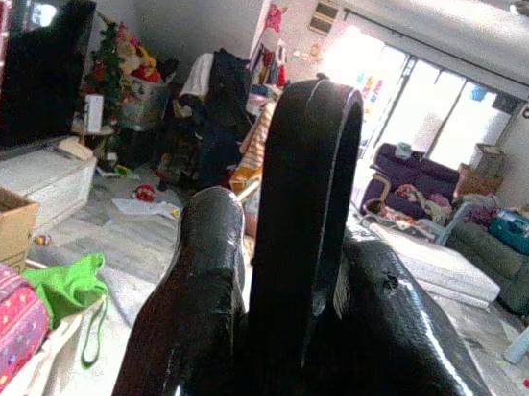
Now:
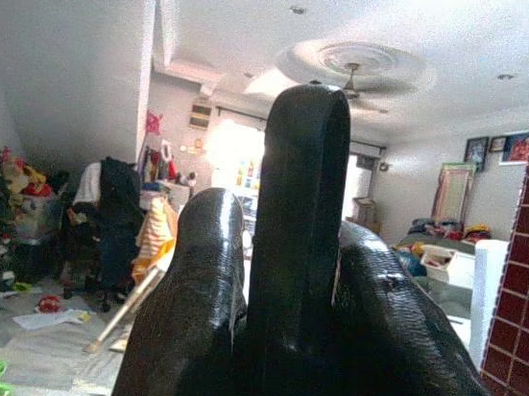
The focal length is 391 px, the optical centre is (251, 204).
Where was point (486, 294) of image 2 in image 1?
out of view
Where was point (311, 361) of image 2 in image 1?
on the gripper
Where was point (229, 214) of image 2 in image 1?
moved
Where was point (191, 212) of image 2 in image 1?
on the gripper
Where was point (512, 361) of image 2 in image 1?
out of view
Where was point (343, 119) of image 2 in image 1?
on the gripper
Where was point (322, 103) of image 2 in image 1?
on the gripper
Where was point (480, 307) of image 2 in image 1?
out of view
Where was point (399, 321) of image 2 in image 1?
on the gripper
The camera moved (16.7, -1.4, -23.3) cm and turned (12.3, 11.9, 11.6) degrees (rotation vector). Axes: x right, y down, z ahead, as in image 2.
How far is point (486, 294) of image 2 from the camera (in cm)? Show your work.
Match in image 1: out of view, so can't triangulate
Depth ≈ 95.1 cm
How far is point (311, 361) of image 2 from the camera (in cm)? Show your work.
Match in image 1: it moves with the camera, so can't triangulate
Depth ≈ 6.5 cm
